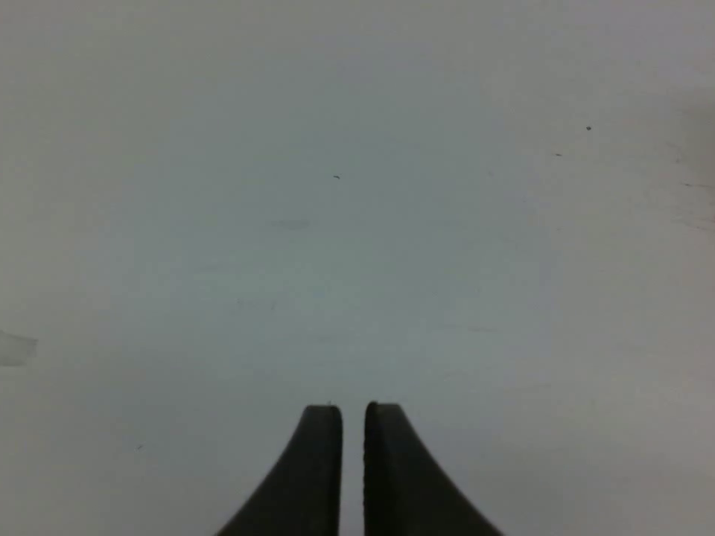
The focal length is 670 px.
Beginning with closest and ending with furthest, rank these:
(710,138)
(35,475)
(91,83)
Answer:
(35,475)
(91,83)
(710,138)

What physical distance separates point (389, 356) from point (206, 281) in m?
0.088

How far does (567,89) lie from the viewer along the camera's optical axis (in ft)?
1.597

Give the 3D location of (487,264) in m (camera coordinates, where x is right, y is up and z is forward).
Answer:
(0.063, 0.002, 0.332)

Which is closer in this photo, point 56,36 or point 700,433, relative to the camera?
point 700,433

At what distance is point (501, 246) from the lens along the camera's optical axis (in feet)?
1.129

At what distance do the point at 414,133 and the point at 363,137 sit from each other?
33mm

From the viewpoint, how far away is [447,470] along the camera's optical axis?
244 millimetres

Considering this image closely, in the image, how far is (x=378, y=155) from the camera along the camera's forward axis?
0.389 m

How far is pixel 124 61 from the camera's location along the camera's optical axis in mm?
426

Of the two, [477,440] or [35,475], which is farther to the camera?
[477,440]

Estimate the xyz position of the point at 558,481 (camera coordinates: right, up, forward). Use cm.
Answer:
(7.3, -7.8, 24.8)

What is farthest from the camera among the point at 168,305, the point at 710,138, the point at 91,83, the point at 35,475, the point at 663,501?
the point at 710,138

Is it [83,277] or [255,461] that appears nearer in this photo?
[255,461]

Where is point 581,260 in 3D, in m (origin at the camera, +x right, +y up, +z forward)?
(0.112, 0.004, 0.345)

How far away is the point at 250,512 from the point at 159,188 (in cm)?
28.2

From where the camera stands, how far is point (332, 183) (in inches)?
14.29

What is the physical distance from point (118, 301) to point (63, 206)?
0.070 meters

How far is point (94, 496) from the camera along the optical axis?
21.7 centimetres

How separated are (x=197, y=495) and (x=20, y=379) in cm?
8.2

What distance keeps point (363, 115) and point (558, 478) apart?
9.95 inches

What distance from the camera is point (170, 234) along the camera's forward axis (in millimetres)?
314

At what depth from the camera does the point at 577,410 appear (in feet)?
0.896
